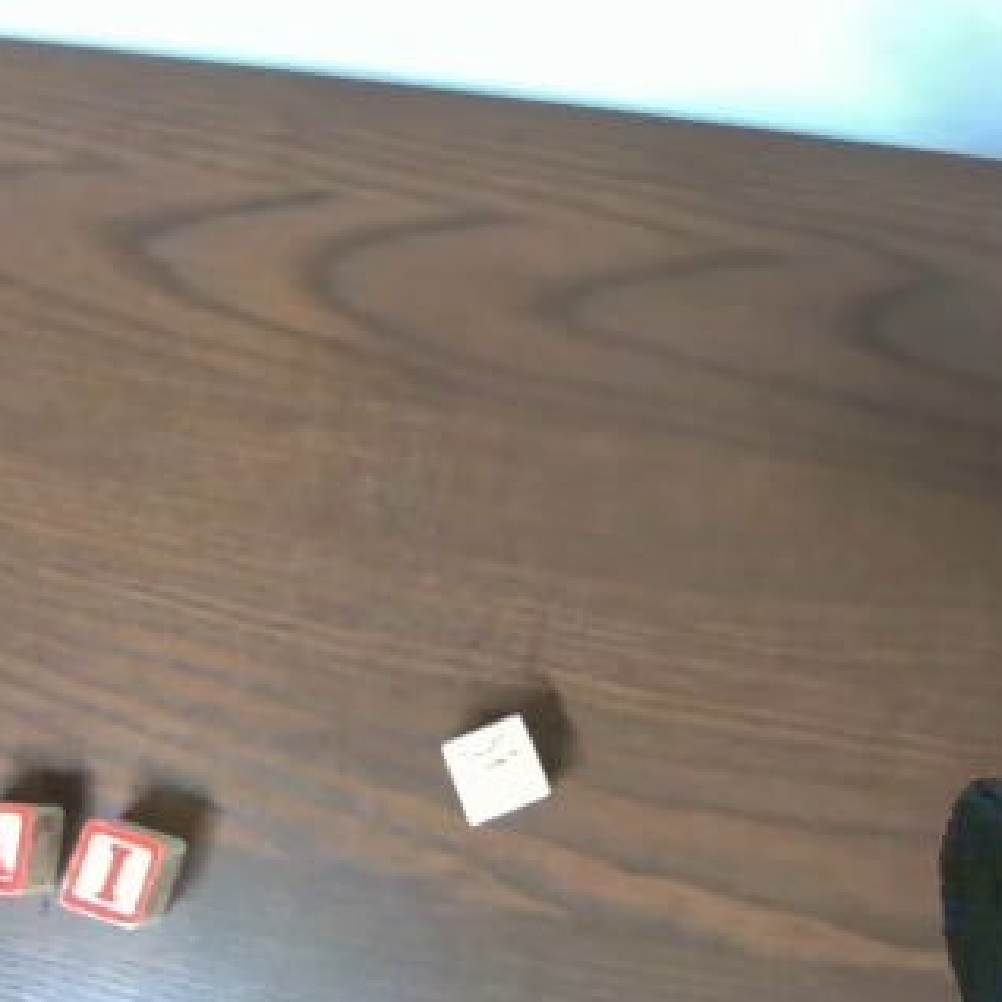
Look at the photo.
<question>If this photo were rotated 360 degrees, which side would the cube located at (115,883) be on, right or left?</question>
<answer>Left.</answer>
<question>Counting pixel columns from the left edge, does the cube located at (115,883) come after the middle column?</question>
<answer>No.</answer>
